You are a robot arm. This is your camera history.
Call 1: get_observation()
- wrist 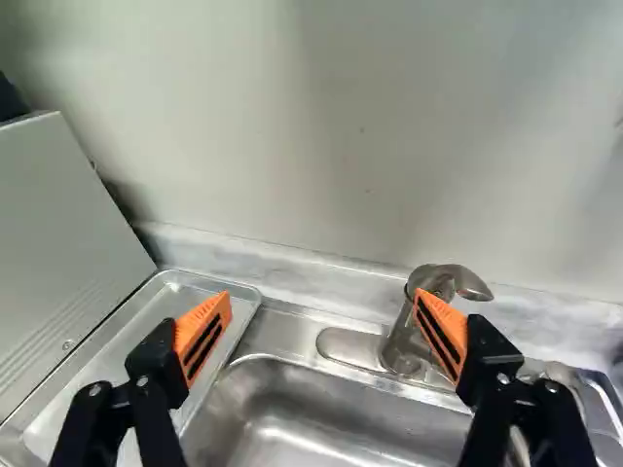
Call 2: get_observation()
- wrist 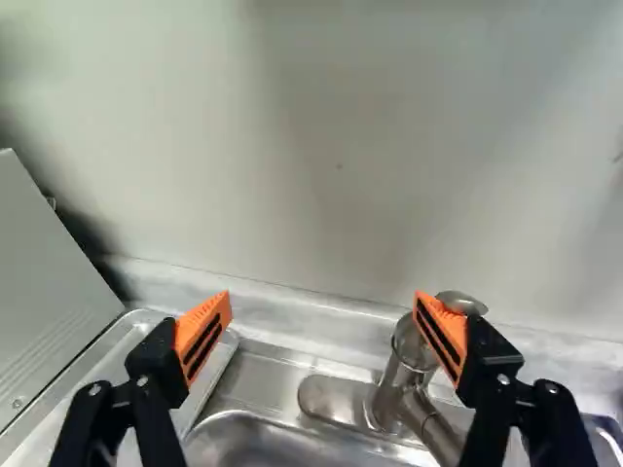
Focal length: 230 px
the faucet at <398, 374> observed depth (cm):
23.6
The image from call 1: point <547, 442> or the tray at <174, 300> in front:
point <547, 442>
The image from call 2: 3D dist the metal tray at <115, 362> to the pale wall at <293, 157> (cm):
44.2
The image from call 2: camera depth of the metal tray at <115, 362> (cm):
37.6
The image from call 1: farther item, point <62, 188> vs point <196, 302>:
point <196, 302>
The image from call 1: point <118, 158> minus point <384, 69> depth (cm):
16.4
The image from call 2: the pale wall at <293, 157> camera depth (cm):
25.8
